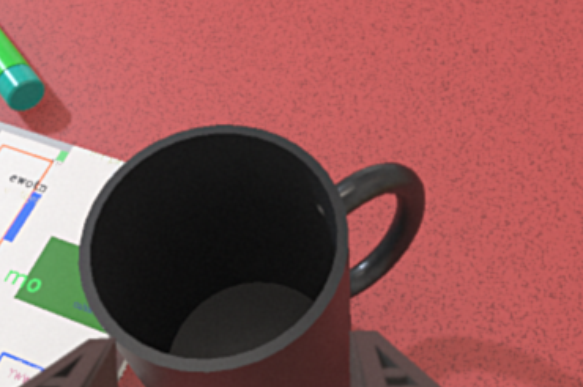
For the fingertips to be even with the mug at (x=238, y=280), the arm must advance 7.6 in.
